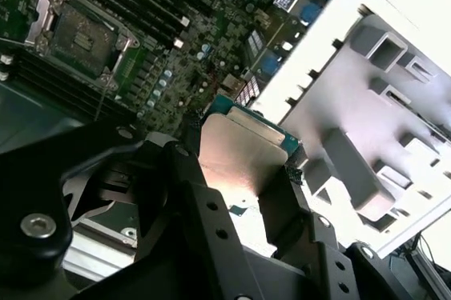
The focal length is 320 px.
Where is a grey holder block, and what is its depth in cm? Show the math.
Location: (379, 46)
Edges: (359, 31), (398, 60)
Size in pixels = sqrt((398 - 359)^2 + (60 - 31)^2) = 49 px
Real size ≈ 5.1 cm
Depth = focal length * real size / size in pixels = 320 * 5.1 / 49 = 33.3 cm
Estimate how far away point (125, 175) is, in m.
0.105
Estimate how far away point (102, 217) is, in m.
0.285
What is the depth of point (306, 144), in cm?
41.1
